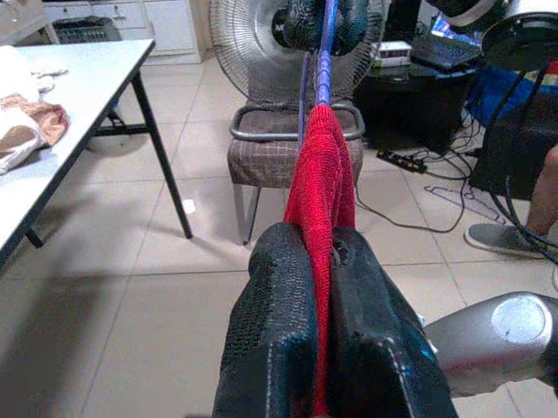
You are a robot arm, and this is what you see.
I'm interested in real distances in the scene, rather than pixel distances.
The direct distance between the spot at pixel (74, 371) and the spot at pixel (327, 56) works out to 46.0 inches.
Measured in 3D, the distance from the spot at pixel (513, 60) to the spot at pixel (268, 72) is 31.7 inches.
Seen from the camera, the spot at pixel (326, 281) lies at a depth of 2.7 inches.
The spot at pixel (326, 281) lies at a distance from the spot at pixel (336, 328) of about 0.4 inches.
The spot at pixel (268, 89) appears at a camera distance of 42.8 inches.
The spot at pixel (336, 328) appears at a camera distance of 2.4 inches.
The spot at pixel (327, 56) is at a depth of 4.8 inches.
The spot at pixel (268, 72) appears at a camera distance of 40.4 inches.
